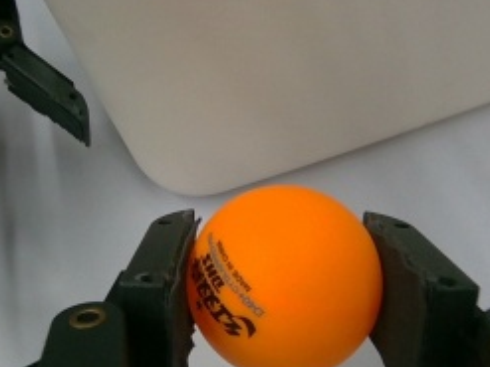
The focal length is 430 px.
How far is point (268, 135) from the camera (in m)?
0.175
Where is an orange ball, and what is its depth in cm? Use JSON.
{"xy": [284, 274], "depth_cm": 6.2}
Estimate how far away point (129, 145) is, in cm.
17.8
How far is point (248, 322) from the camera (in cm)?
6.3
